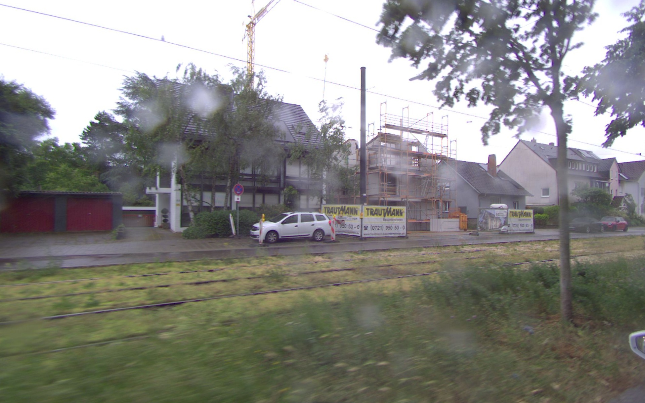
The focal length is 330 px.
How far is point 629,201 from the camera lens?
154ft

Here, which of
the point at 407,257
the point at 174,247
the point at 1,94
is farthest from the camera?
the point at 1,94

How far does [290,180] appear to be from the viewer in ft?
85.9

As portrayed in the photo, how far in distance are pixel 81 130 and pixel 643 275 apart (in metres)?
57.2

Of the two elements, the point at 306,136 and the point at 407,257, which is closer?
the point at 407,257

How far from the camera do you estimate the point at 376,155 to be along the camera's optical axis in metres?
28.6

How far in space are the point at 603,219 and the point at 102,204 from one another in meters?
43.8

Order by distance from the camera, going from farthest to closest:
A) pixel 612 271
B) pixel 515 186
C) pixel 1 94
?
pixel 515 186 → pixel 1 94 → pixel 612 271

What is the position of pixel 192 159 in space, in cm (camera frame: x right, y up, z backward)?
(-680, 221, -1702)

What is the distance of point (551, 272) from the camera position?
529 centimetres

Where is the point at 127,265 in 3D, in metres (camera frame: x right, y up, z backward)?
(-5.02, -1.51, -8.42)

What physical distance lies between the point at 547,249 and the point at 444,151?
20.4m

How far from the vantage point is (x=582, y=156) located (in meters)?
53.1

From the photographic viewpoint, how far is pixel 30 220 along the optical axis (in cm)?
1993

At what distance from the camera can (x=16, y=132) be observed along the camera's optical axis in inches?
639

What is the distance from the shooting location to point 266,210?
2130cm

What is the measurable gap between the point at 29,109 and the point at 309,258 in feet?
58.2

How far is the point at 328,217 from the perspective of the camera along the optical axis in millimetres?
18330

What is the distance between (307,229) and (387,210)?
5.27 meters

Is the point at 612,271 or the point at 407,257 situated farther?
the point at 407,257

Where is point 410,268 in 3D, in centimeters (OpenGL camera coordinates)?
(223, -164, -869)

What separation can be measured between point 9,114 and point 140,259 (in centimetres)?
1232

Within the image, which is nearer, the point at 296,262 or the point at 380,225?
the point at 296,262
